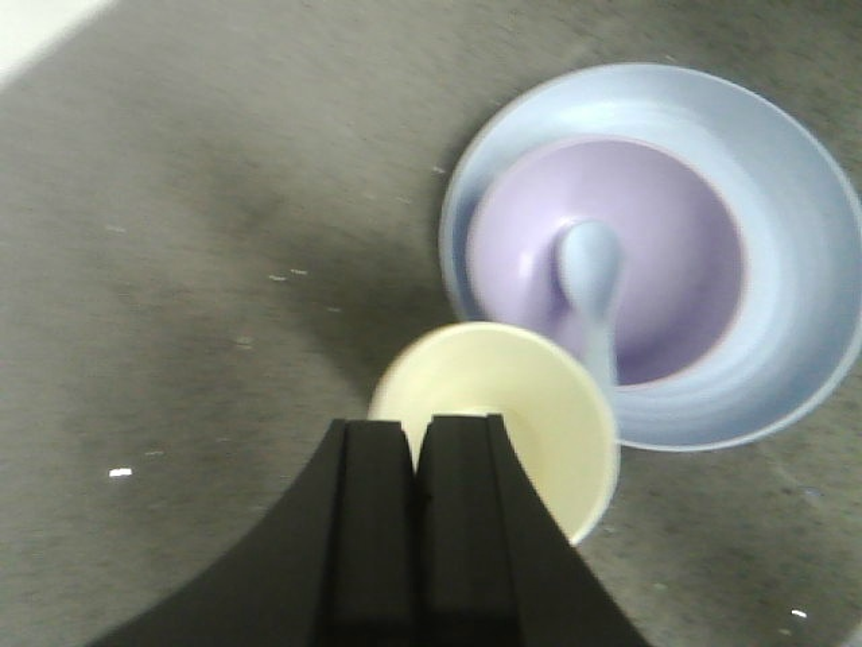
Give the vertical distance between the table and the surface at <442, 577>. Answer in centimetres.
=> 29.4 centimetres
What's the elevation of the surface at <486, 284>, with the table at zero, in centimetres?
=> 5.1 centimetres
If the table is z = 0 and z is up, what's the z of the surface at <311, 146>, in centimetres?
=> 0.0 centimetres
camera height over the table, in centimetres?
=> 37.6 centimetres
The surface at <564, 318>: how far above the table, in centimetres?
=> 1.9 centimetres
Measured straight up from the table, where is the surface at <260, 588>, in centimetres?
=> 30.2 centimetres
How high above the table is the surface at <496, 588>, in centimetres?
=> 29.5 centimetres
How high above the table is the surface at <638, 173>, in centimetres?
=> 3.4 centimetres
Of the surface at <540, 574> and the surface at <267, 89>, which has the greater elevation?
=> the surface at <540, 574>
